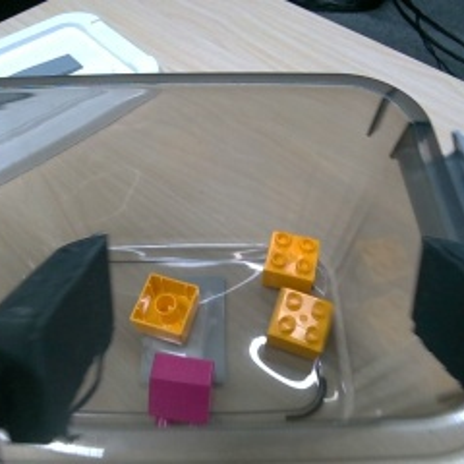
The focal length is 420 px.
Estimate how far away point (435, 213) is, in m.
0.161
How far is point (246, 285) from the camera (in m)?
0.281
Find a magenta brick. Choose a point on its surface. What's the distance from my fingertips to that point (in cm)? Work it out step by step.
Where the fingertips would meet: pixel (258, 256), depth ≈ 11.2 cm
Magenta brick: pixel (182, 376), depth ≈ 21.5 cm
Ahead = object depth - fingertip depth = 21.5 - 11.2 = 10.3 cm
Right of the fingertips ≈ -3.1 cm
Down from the fingertips ≈ 6.8 cm
Straight-line distance = √(ahead² + right² + down²) = √(10.3² + (-3.1)² + 6.8²) = 12.7 cm
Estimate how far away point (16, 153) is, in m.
0.229
